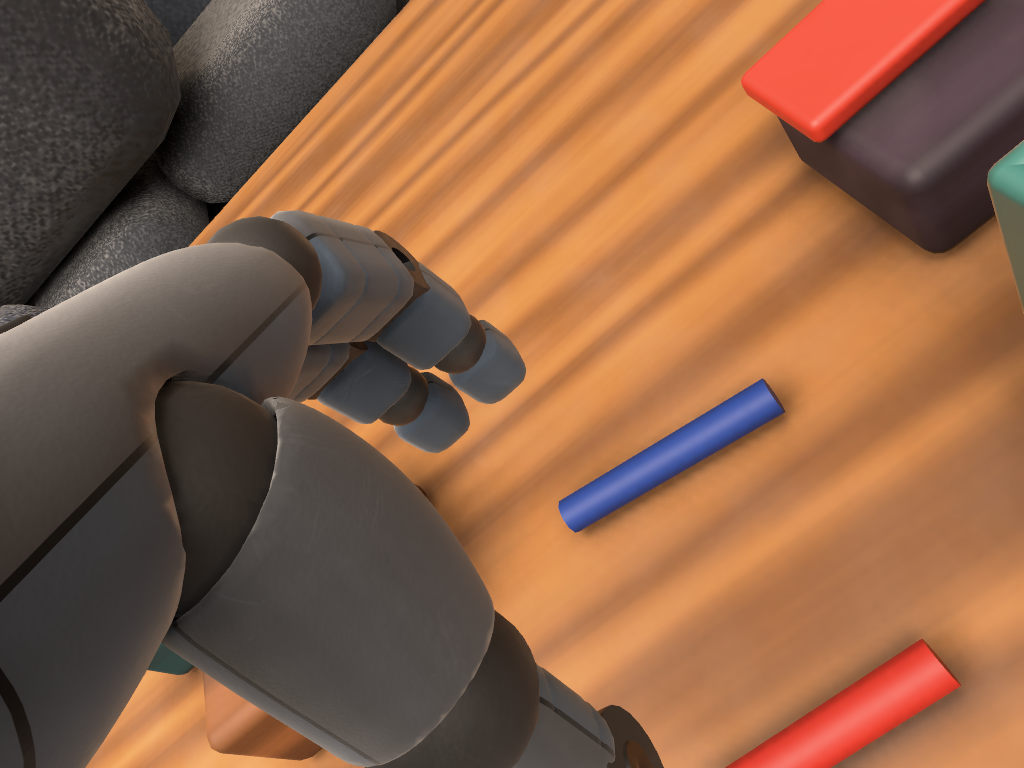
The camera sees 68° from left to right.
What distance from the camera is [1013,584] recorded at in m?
0.23

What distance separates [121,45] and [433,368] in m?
0.85

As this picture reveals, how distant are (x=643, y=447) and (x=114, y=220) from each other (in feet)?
3.69

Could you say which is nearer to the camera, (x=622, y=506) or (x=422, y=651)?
(x=422, y=651)

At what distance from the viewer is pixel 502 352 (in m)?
0.17

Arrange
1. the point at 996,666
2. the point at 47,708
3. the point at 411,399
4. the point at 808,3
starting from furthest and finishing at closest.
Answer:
the point at 808,3, the point at 996,666, the point at 411,399, the point at 47,708

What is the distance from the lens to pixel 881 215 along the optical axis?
294 mm

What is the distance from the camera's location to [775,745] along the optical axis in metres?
0.23

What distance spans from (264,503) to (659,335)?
11.73 inches

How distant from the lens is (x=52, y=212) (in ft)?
3.51

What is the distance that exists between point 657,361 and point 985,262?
13.2 cm

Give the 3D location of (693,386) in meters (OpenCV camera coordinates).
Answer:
(0.079, 0.001, 0.327)

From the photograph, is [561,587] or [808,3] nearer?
[561,587]

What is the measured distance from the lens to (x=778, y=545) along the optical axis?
0.28 m

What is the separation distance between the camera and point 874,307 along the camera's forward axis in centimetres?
29.2

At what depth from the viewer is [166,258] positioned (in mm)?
92

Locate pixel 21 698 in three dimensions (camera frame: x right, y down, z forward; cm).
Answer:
(-3.1, 2.0, 4.8)

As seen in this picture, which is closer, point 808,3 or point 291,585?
point 291,585

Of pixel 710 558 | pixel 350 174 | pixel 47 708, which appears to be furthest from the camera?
pixel 350 174

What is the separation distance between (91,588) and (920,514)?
260 millimetres

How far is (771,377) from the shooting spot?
30.6cm

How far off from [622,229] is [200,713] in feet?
1.20

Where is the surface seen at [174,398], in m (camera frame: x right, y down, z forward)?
(-0.032, 0.001, 0.071)
